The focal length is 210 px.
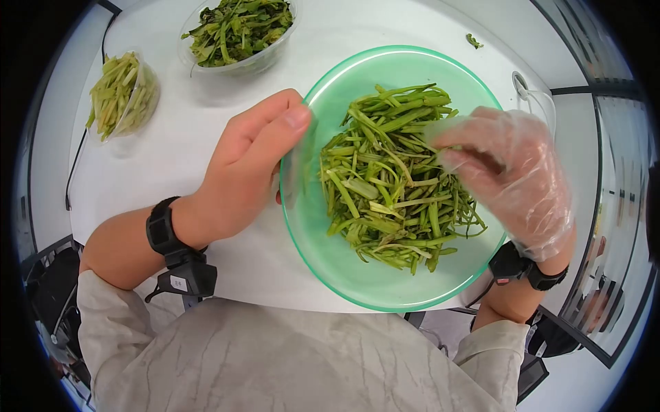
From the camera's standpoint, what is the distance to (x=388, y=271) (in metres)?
0.205

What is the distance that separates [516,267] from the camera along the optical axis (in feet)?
0.464

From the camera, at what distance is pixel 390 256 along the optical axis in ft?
0.690

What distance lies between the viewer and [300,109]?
115mm

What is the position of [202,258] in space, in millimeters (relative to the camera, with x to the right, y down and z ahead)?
(-134, 42, 171)

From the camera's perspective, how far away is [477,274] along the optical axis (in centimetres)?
19.2

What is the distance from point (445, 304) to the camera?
0.299 meters

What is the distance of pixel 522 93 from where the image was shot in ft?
0.699

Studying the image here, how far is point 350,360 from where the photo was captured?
0.217 meters

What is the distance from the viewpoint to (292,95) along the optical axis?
129 millimetres

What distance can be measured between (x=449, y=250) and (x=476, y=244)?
0.120 feet

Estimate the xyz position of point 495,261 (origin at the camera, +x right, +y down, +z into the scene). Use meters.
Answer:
(0.144, 0.042, 0.154)

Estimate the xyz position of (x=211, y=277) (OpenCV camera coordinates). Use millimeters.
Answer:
(-119, 57, 162)
